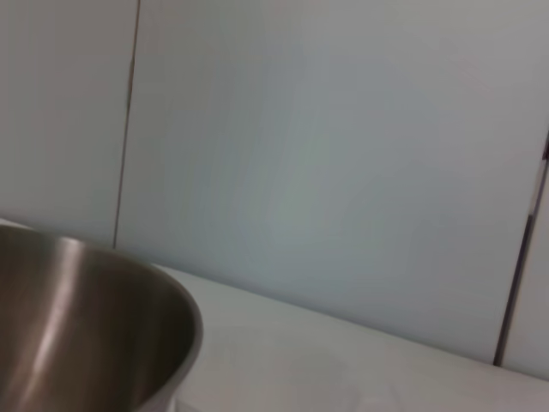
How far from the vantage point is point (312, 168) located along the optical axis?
0.47m

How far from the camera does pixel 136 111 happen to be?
1.816 feet

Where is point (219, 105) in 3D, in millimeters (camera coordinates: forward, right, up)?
(510, -60, 100)

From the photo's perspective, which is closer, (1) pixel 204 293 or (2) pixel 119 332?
(2) pixel 119 332

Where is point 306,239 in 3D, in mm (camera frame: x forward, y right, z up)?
(484, 25, -30)

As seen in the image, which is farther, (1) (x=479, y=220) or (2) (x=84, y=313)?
(1) (x=479, y=220)

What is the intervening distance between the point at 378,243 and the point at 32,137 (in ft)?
1.39

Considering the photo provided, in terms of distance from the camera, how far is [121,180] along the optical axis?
0.57 meters

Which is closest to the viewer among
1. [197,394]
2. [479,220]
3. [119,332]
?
[119,332]

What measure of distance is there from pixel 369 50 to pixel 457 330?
0.800 feet

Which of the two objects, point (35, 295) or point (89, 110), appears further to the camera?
point (89, 110)

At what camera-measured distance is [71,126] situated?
589mm

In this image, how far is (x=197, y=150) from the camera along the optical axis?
527mm

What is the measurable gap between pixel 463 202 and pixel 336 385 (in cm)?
17.8

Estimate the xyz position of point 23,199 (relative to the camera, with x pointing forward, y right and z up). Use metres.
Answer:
(0.632, -0.309, 0.009)

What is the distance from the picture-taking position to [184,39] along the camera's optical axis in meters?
0.52

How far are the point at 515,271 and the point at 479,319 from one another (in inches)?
1.93

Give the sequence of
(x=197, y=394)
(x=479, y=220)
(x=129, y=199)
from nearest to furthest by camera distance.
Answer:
(x=197, y=394), (x=479, y=220), (x=129, y=199)

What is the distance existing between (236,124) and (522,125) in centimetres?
25.1

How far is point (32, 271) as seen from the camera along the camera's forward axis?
9.69 inches

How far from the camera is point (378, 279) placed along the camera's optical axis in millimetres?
456

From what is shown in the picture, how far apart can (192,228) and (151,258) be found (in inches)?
2.57

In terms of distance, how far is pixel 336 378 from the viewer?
0.36 m
